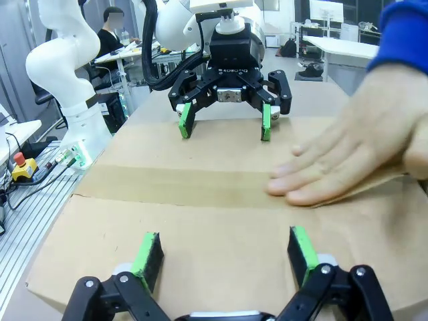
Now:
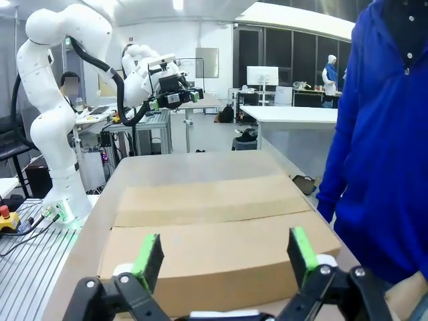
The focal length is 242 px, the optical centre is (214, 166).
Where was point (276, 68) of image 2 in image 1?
[341, 4]
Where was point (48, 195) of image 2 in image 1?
[65, 136]
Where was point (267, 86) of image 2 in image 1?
[331, 22]
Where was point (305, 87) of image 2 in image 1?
[372, 28]
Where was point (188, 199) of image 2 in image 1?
[210, 147]
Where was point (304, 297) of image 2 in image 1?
on the gripper
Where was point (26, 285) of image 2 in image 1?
[29, 244]
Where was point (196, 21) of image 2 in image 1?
out of view
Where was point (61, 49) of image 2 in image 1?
out of view
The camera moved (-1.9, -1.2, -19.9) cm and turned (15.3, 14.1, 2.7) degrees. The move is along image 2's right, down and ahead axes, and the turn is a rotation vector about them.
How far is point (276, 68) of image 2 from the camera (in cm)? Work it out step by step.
Same point in image 1: (341, 4)
Lens distortion: too large to triangulate
Depth by eye ≈ 536.6 cm
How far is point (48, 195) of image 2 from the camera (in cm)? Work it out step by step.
Same point in image 1: (65, 136)
Lens distortion: too large to triangulate
Depth by eye ≈ 71.5 cm
